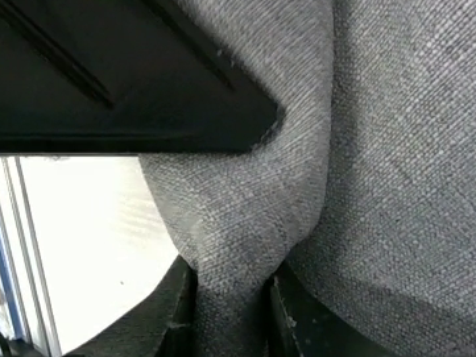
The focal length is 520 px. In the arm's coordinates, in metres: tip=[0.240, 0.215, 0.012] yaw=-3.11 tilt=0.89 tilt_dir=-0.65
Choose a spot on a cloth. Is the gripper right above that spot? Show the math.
Cloth: at (454, 38)
Spot straight below the gripper: (253, 258)
Gap right in the picture ~ 0.053 m
Gap up in the picture ~ 0.065 m
Picture right, in the arm's axes = (cos(yaw), sin(yaw)) = (cos(-3.11), sin(-3.11)) = (-1.000, -0.032)
Picture up, in the arm's axes = (-sin(yaw), cos(yaw)) = (0.032, -1.000)
Move = gap right * picture right + gap up * picture up = 0.053 * (-1.000, -0.032) + 0.065 * (0.032, -1.000) = (-0.051, -0.067) m
New position = tip + move = (0.240, 0.215) + (-0.051, -0.067) = (0.189, 0.148) m
Length of the move = sqrt((-0.051)**2 + (-0.067)**2) = 0.084 m
Lined up (within 0.02 m)? 0.084 >= 0.02, so no
